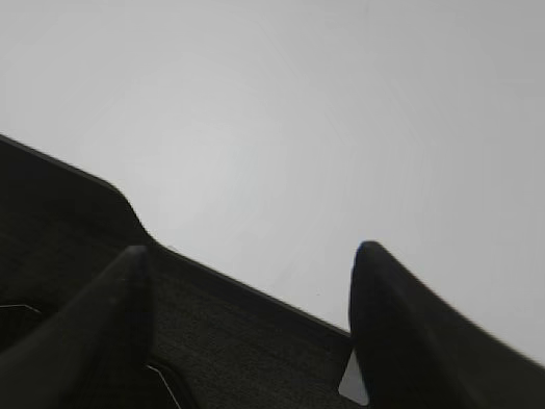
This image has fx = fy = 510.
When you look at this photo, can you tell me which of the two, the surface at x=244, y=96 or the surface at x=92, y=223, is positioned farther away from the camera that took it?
the surface at x=92, y=223
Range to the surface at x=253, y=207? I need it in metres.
approx. 0.341 meters
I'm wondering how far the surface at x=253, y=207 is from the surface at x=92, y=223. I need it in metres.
approx. 0.777 meters
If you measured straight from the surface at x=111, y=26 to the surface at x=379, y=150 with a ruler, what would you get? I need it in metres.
approx. 0.223 meters
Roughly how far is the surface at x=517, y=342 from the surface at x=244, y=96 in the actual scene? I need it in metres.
approx. 0.238 meters
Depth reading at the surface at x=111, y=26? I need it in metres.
approx. 0.385 meters
